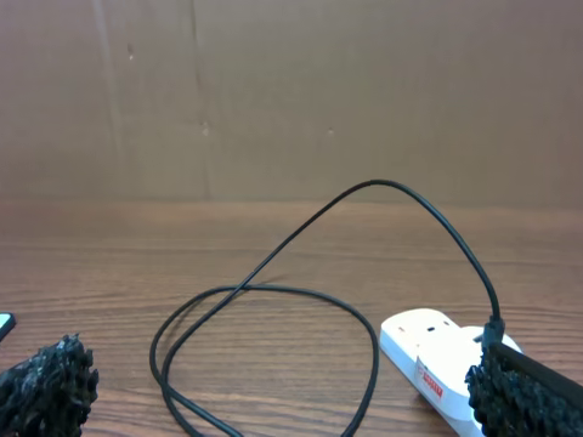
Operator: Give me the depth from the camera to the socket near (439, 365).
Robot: About 10.3 in from the camera.
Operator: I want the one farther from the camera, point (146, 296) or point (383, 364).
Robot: Point (146, 296), I'd say.
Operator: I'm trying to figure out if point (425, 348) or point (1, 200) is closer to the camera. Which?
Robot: Point (425, 348) is closest.
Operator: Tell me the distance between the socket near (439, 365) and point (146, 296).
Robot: roughly 11.6 in
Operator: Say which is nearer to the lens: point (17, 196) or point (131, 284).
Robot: Point (131, 284) is nearer the lens.
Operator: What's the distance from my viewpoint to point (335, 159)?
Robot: 24.0 in or so.
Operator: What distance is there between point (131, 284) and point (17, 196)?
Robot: Approximately 15.6 in.
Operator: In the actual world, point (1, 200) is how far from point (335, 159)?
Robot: It's about 22.0 in.
